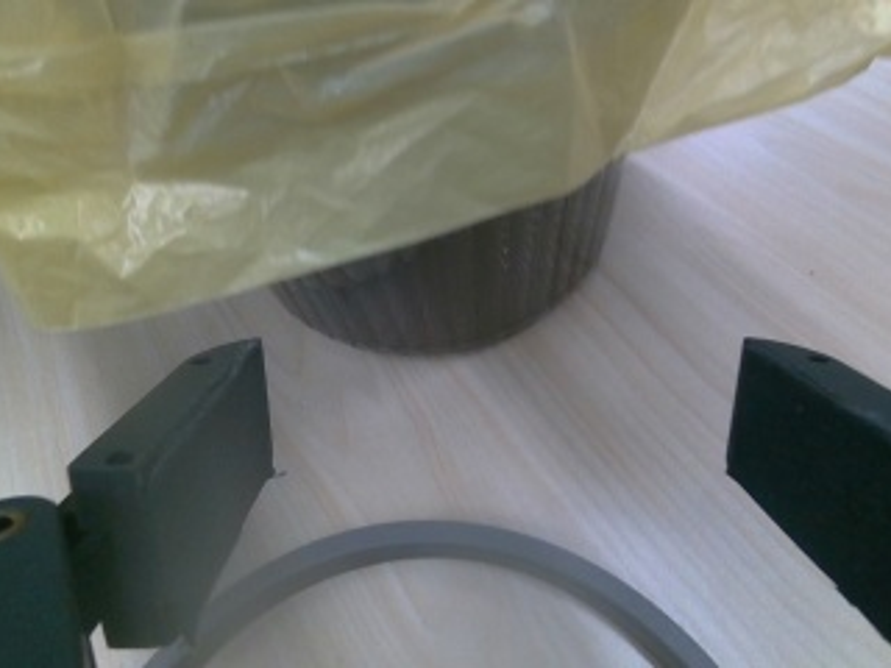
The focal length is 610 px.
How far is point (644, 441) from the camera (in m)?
0.222
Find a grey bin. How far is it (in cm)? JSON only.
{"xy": [469, 285], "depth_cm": 22.1}
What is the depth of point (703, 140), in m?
0.307
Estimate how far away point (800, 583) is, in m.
0.190
